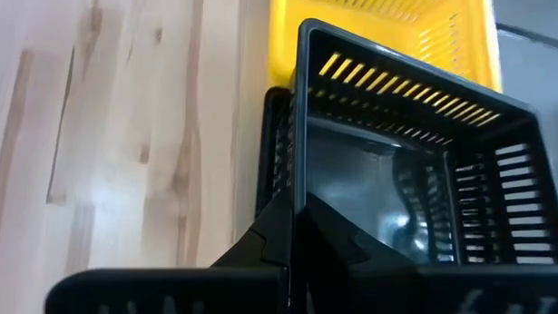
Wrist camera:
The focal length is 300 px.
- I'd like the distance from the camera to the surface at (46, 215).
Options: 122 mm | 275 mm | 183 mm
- 275 mm
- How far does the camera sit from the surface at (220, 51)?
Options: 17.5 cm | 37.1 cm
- 37.1 cm
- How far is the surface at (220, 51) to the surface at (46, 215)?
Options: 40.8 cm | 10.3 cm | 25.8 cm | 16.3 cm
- 25.8 cm
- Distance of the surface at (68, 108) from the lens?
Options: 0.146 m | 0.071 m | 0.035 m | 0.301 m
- 0.301 m
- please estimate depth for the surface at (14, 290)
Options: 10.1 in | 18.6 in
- 10.1 in
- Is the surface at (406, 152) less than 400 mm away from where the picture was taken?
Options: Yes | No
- Yes
